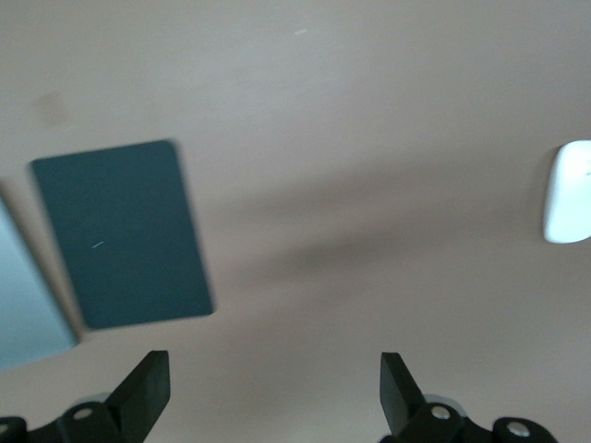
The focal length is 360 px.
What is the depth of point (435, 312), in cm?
43.1
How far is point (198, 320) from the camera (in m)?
0.428
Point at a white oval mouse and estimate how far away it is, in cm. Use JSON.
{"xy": [567, 217], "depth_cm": 39.6}
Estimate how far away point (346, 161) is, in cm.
38.2
